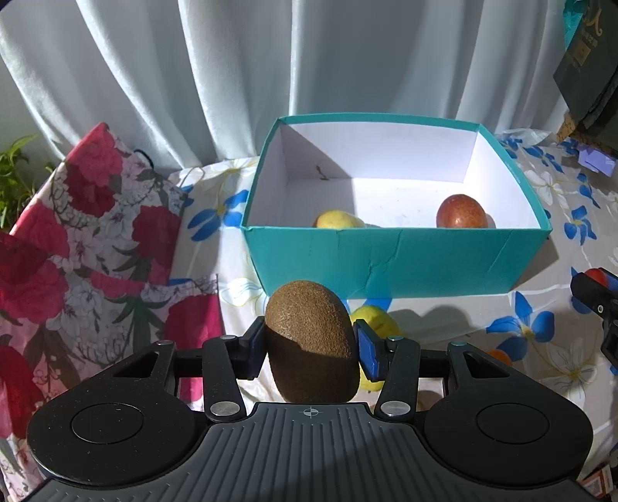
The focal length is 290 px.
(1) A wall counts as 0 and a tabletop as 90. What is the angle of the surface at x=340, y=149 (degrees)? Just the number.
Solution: 0
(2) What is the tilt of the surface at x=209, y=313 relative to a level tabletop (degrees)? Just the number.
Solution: 0
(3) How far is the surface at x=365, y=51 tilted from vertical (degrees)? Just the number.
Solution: 4
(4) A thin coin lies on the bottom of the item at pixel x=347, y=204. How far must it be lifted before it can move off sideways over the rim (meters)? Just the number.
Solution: 0.106
